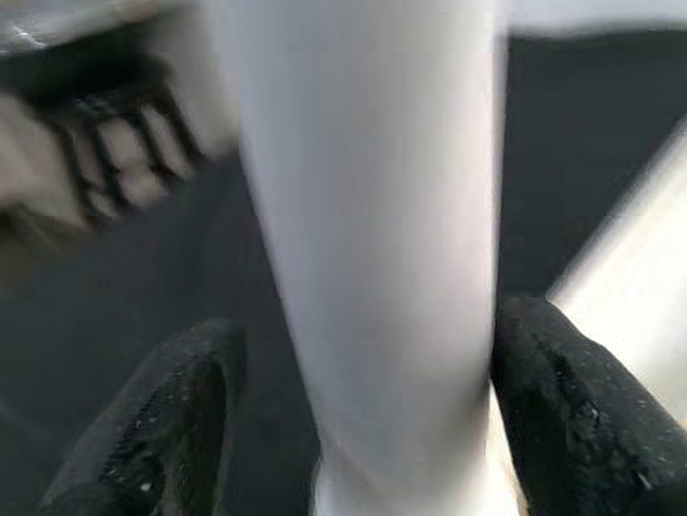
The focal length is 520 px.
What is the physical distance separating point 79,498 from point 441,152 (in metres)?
0.061

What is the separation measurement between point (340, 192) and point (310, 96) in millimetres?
13

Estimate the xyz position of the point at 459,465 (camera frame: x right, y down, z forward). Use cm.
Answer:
(2.1, 3.8, 9.4)

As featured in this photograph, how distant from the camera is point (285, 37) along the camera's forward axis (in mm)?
62

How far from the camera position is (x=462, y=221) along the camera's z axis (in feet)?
0.244

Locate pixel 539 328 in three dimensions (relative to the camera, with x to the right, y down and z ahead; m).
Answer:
(0.030, 0.011, 0.081)

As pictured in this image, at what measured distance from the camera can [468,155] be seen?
71 mm

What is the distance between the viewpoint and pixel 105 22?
33.51 inches

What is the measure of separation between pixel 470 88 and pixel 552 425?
46mm

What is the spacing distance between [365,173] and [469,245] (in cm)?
2.0

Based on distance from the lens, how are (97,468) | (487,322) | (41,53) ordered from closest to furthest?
1. (97,468)
2. (487,322)
3. (41,53)

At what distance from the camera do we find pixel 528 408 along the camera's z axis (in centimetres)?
7.6

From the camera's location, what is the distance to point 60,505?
56mm

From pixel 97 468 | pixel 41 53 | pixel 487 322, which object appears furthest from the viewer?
pixel 41 53

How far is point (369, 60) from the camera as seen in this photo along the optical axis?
0.203 ft

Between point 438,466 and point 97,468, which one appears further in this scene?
point 438,466

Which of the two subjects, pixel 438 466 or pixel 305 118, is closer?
pixel 305 118

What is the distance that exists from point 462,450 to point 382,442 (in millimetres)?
15

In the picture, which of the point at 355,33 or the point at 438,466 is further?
the point at 438,466

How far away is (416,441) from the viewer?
0.292ft

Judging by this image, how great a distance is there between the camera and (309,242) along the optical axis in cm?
7.7

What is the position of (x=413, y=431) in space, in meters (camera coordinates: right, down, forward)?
(0.012, 0.030, 0.088)

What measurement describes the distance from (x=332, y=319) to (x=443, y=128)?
3.3cm
